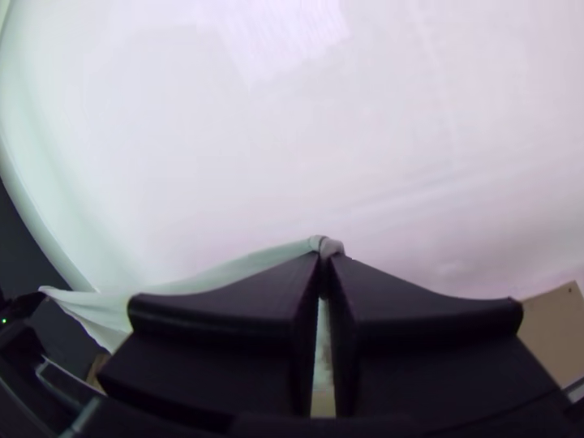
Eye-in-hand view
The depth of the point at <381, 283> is 6.5 centimeters.
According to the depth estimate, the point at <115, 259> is 69.9 centimeters from the camera.
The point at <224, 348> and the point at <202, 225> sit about 47.4 centimeters from each other.
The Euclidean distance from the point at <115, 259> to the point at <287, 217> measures 59.8 centimeters.
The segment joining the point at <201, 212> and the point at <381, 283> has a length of 44.8 centimeters.
